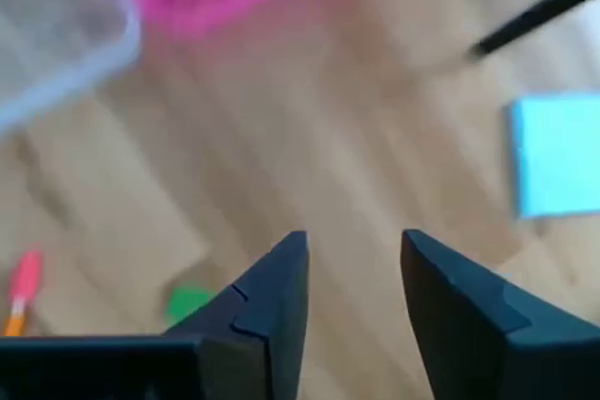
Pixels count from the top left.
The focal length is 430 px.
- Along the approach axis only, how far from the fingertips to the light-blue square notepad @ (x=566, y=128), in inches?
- 7.2 inches
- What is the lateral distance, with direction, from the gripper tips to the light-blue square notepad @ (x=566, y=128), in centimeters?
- right by 15.5 centimeters
